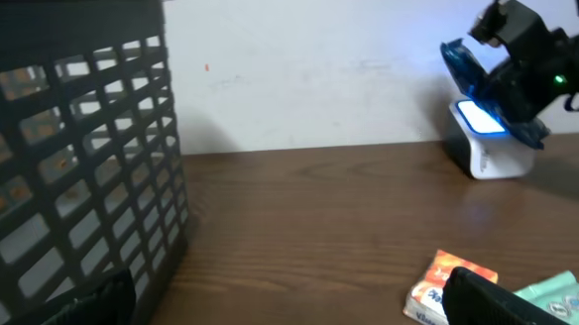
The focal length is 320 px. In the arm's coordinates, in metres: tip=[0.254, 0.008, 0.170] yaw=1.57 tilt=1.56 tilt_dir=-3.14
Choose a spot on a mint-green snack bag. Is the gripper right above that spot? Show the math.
Mint-green snack bag: pixel (557, 294)
Where the gripper would land: below the image
Offset right in the image ≈ 0.218 m
Offset up in the image ≈ 0.128 m
Image right, in the arm's axes = (cos(yaw), sin(yaw)) = (cos(1.57), sin(1.57)) = (0.001, 1.000)
Image up, in the arm's axes = (-sin(yaw), cos(yaw)) = (-1.000, 0.001)
Move = offset right × image right + offset up × image up = 0.218 × (0.001, 1.000) + 0.128 × (-1.000, 0.001) = (-0.128, 0.218) m
Goal = tip + move = (0.254, 0.008) + (-0.128, 0.218) = (0.126, 0.226) m
Distance to move = √((-0.128)² + 0.218²) = 0.253 m
Lined up (within 0.02 m)? 0.253 ≥ 0.02, so no
